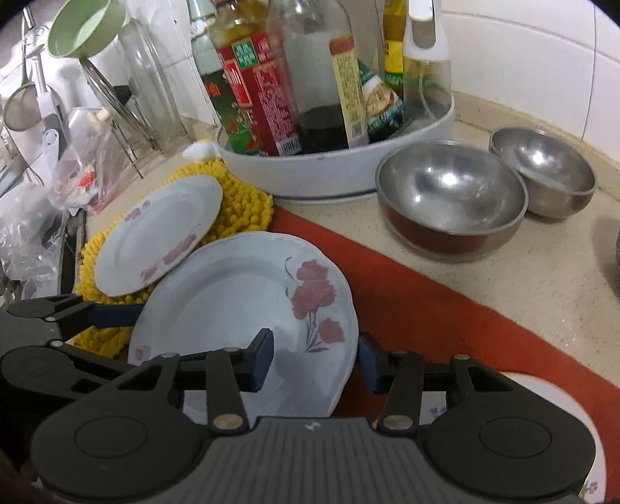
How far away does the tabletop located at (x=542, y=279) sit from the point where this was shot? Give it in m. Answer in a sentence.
The camera sees the tabletop located at (x=542, y=279) at a depth of 0.173 meters.
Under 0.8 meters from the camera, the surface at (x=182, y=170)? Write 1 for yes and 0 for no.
1
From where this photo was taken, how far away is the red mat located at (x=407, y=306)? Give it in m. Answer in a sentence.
As far as I can tell, the red mat located at (x=407, y=306) is 0.184 meters from the camera.
